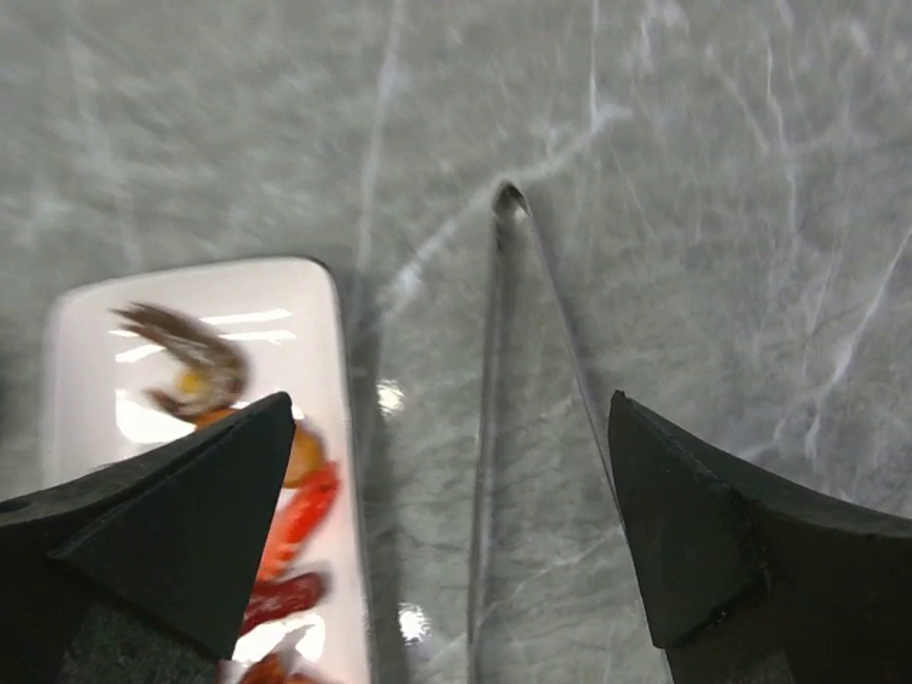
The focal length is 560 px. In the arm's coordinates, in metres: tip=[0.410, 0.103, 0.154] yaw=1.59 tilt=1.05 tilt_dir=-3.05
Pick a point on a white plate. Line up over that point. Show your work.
White plate: pixel (271, 305)
Going straight down, the gripper lands at: (491, 422)
Error right in the picture ≈ -0.108 m
Error up in the picture ≈ 0.057 m
Picture right, in the arm's axes = (cos(yaw), sin(yaw)) = (cos(1.59), sin(1.59)) = (-0.019, 1.000)
Picture up, in the arm's axes = (-sin(yaw), cos(yaw)) = (-1.000, -0.019)
Move = error right * picture right + error up * picture up = -0.108 * (-0.019, 1.000) + 0.057 * (-1.000, -0.019) = (-0.055, -0.109) m
Goal = tip + move = (0.410, 0.103) + (-0.055, -0.109) = (0.355, -0.006) m
Distance to move = sqrt((-0.055)^2 + (-0.109)^2) = 0.122 m
Lined up before the move (within 0.02 m)? 0.122 >= 0.02, so no
